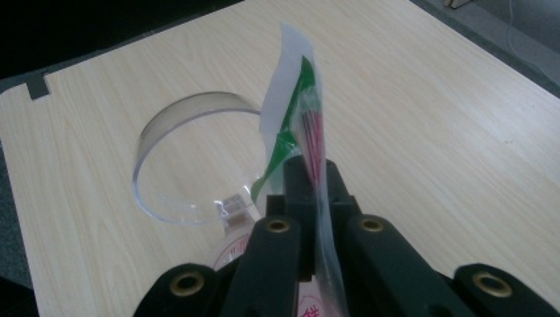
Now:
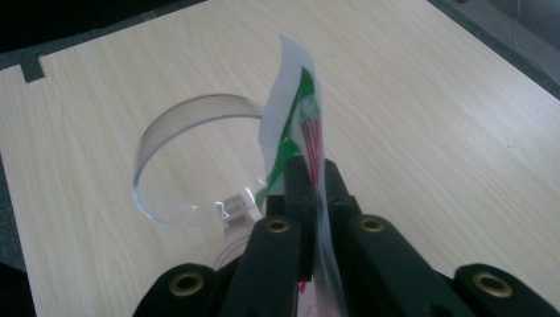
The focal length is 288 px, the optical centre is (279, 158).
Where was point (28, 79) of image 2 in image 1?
[33, 97]
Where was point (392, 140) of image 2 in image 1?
[390, 140]
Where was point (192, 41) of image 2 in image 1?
[190, 54]
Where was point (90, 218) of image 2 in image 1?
[94, 228]
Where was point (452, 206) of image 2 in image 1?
[453, 203]
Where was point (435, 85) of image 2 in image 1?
[429, 85]
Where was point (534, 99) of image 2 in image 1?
[528, 95]
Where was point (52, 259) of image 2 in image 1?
[57, 269]
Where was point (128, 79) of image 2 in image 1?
[130, 93]
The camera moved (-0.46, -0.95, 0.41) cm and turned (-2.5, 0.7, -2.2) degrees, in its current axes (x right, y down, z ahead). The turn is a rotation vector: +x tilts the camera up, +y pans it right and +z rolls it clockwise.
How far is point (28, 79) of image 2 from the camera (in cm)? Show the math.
Same point in image 1: (33, 97)
Lens distortion: small
Corrected for the turn = (33, 97) rotated by (2.5, -0.7, 2.2) degrees = (27, 73)
Disparity in y = 73 - 79 = -6 px, too small to triangulate
Depth: about 34.5 cm
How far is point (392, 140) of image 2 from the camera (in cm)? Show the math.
Same point in image 1: (390, 140)
Lens distortion: small
Corrected for the turn = (390, 140) rotated by (2.5, -0.7, 2.2) degrees = (387, 132)
Disparity in y = 132 - 140 = -8 px, too small to triangulate
Depth: about 32.2 cm
